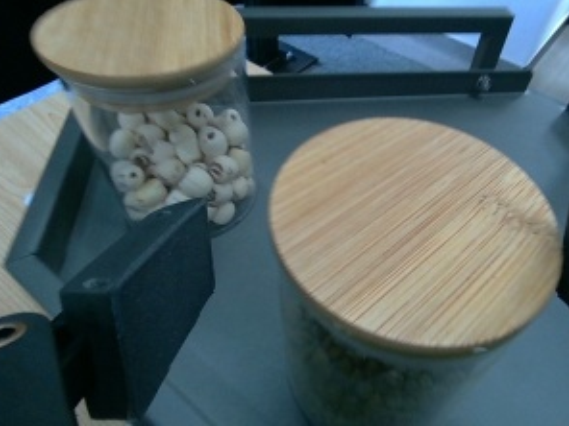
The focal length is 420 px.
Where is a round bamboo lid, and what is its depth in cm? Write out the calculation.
Pixel: (137, 37)
Endpoints: (31, 37), (241, 37)
Apparent size = 241 - 31 = 210 px
True size ≈ 6.6 cm
Distance = focal length × true size / apparent size = 420 × 6.6 / 210 = 13.2 cm
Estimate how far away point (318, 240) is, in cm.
8.8
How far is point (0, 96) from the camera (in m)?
1.030
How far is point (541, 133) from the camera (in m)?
0.263
